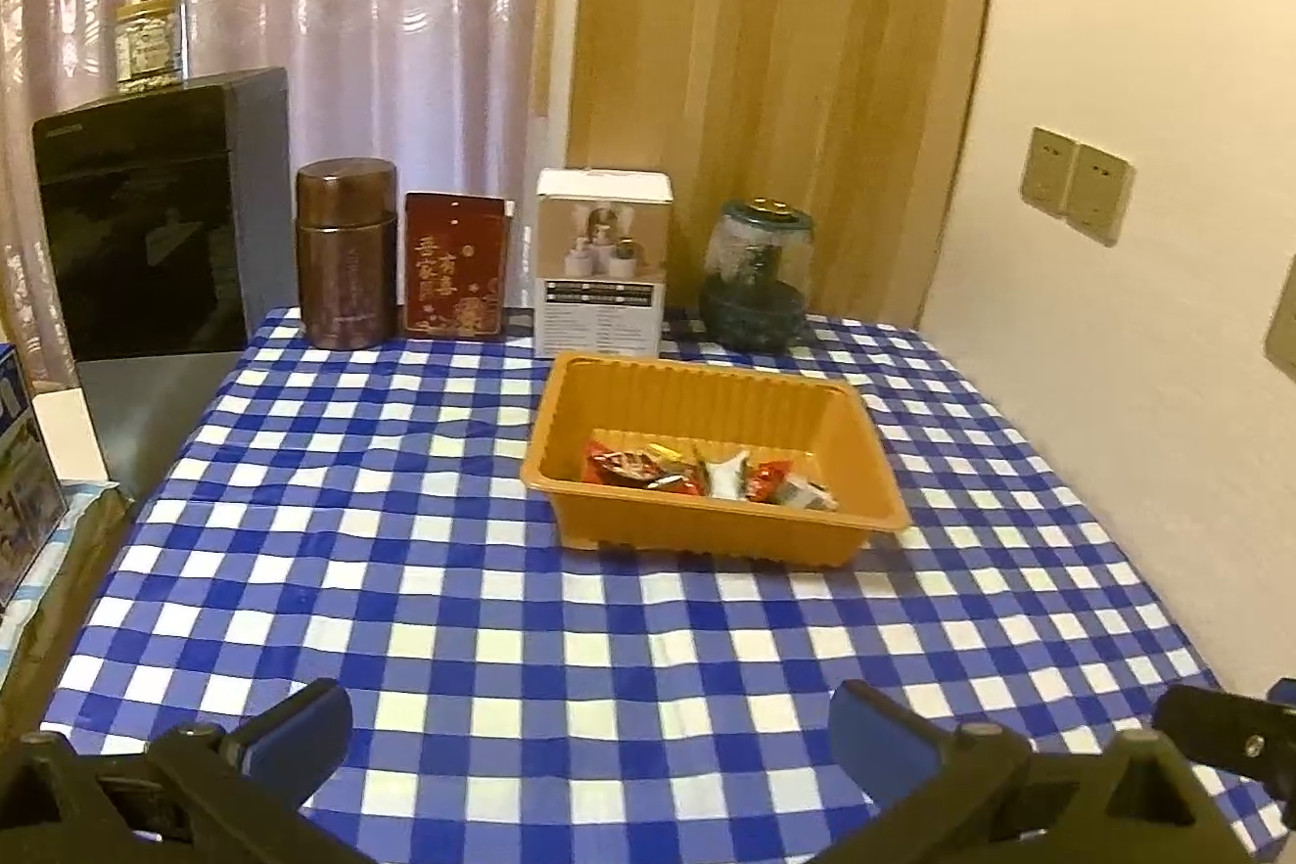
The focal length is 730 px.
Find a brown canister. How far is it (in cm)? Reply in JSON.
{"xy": [347, 200], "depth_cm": 66.2}
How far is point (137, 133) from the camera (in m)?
0.717
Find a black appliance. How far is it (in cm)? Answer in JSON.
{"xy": [162, 191], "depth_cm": 77.5}
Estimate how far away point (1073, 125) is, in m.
0.574
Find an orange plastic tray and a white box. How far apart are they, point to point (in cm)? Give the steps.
Orange plastic tray: at (711, 411), depth ~ 64.8 cm
White box: at (602, 226), depth ~ 68.1 cm
Difference across the image ~ 21.3 cm
Depth difference = 68.1 - 64.8 = 3.3 cm
Distance = sqrt(difference across the image**2 + depth difference**2) = sqrt(21.3**2 + 3.3**2) = 21.6 cm
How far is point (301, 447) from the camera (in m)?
0.596
